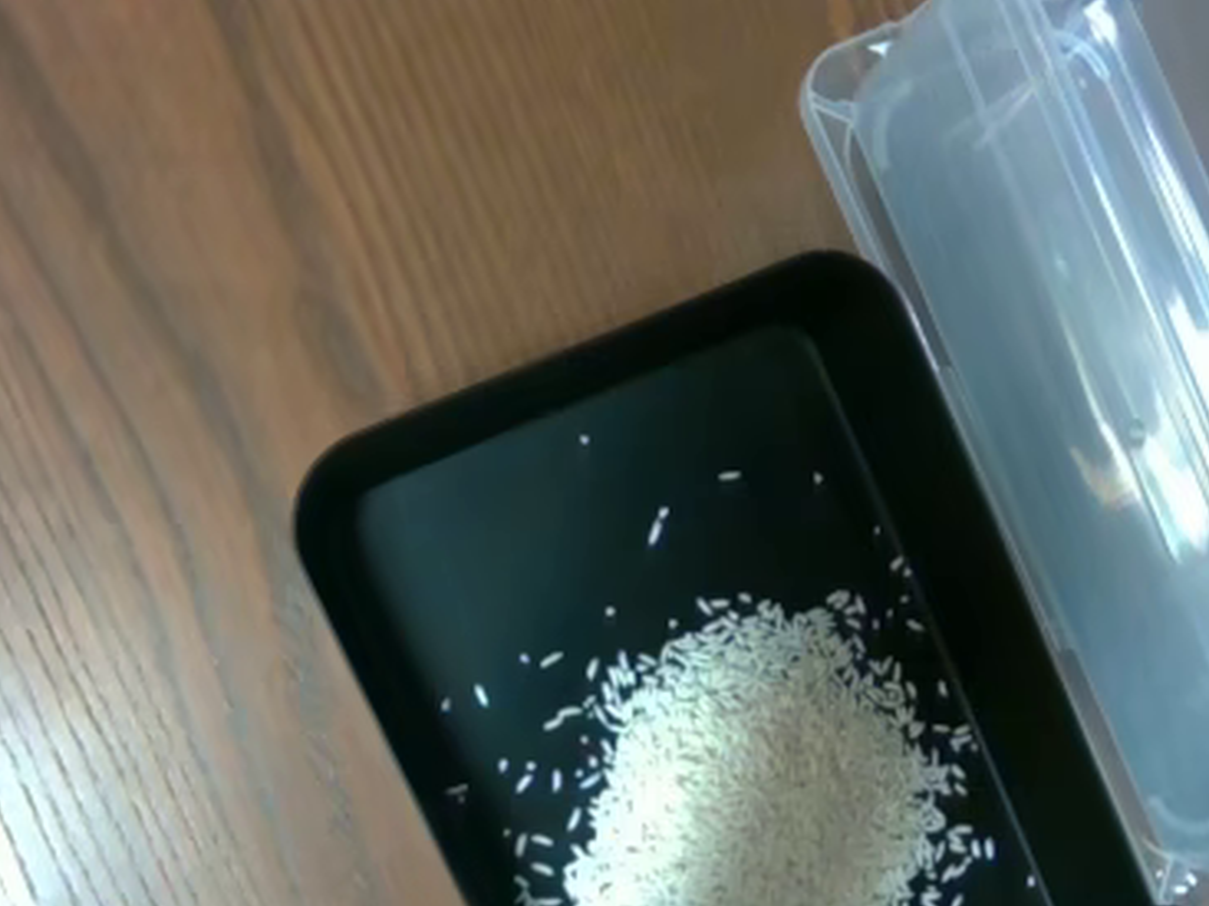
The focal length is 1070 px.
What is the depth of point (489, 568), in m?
0.312
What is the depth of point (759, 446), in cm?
33.6
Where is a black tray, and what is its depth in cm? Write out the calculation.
Location: (472, 518)
Endpoints: (465, 893), (1045, 650)
Apparent size = √((1045 − 465)² + (893 − 650)²) = 629 px
True size ≈ 19.0 cm
Depth = focal length × true size / apparent size = 1070 × 19.0 / 629 = 32.3 cm
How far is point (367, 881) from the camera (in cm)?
30.1
